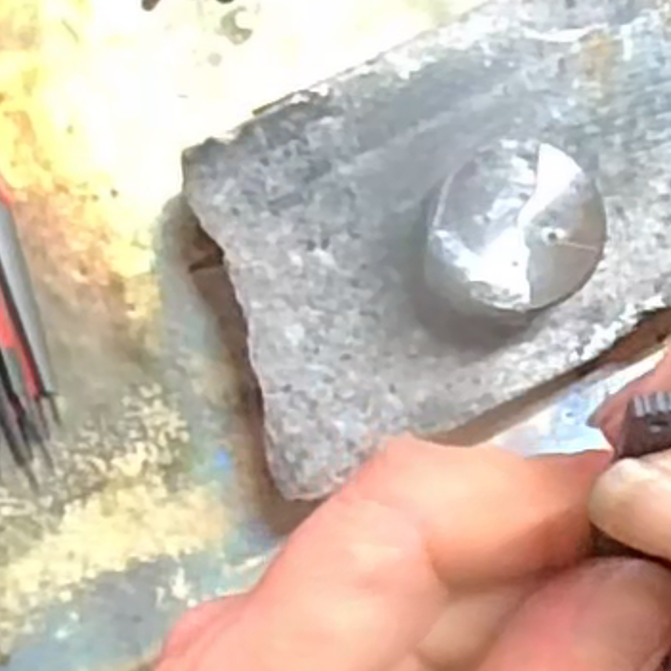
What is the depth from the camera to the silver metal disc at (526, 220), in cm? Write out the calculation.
Edges: (424, 230), (608, 230)
Physical size parallel to the image plane ~ 3.8 cm
Size in the image = 608 - 424 = 184 px
Focal length ~ 1160 px
Depth = focal length * physical size / size in the image = 1160 * 3.8 / 184 = 24.0 cm
